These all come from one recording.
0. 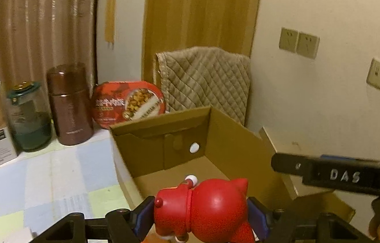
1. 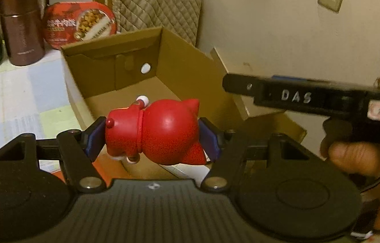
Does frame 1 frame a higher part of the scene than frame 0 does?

no

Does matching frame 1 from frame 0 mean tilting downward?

yes

